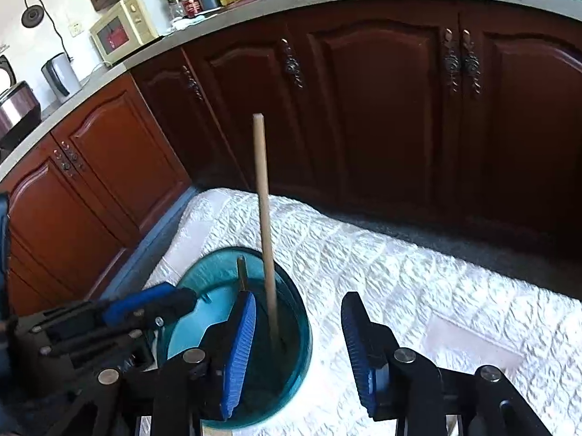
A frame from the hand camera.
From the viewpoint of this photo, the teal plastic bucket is 17.6 cm away.
